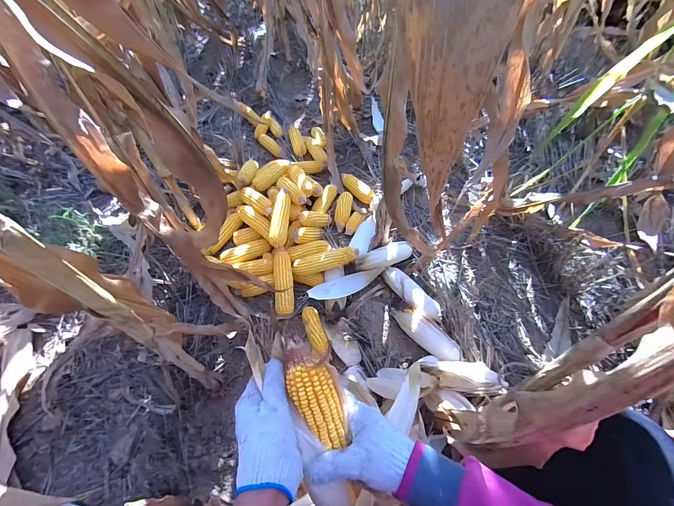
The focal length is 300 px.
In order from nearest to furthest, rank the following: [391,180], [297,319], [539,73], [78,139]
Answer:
[78,139] → [391,180] → [297,319] → [539,73]

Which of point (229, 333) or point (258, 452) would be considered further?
point (229, 333)

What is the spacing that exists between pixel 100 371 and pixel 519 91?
1.17m

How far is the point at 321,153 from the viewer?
50.38 inches

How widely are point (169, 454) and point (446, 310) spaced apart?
2.466ft

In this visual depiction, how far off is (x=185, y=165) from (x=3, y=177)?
1.19 meters

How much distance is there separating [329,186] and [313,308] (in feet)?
1.58

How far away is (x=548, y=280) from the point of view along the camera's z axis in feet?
3.05

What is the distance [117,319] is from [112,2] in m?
0.39

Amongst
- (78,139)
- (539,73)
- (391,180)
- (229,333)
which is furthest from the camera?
(539,73)

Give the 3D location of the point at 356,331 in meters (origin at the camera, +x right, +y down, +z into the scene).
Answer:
(0.053, 0.219, 0.839)

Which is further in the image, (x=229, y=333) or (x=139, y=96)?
(x=229, y=333)

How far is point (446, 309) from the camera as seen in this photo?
2.716 ft

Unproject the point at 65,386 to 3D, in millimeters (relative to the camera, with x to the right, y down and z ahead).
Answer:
(-664, 326, 739)

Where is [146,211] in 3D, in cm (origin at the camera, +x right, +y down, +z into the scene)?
(-31.3, -6.8, 49.8)

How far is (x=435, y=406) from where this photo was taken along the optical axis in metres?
0.68

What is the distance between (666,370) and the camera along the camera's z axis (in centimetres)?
20.1

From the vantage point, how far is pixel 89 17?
32.6 cm

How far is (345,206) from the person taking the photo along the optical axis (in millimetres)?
1110

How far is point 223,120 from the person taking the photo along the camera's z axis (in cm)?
142.2

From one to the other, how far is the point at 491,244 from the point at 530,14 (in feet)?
2.05

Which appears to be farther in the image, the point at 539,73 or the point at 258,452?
the point at 539,73

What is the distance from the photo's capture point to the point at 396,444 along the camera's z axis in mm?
329
